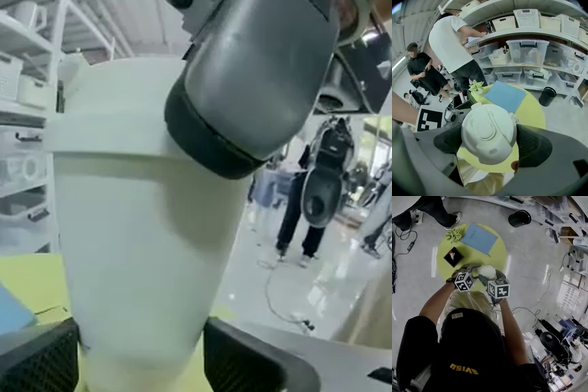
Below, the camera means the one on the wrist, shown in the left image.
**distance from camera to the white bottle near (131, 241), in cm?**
6.4 centimetres

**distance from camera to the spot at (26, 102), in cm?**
79.7 centimetres

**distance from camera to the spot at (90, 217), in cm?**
6.2 centimetres

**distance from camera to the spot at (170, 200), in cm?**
6.2 centimetres

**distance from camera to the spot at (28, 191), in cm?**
99.3 centimetres

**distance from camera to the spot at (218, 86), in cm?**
4.0 centimetres

